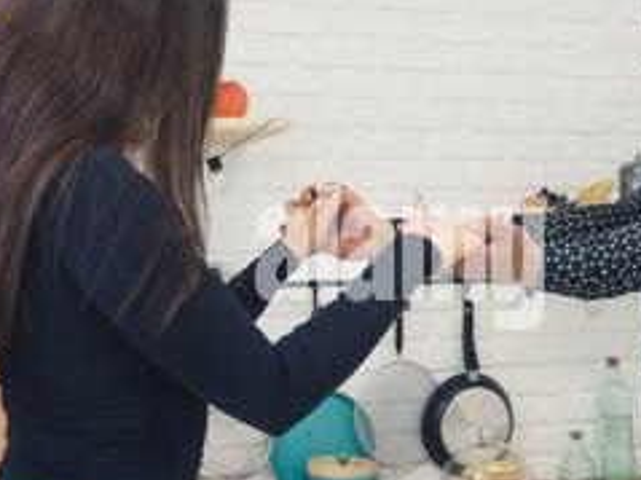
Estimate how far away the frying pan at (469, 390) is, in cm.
299.6
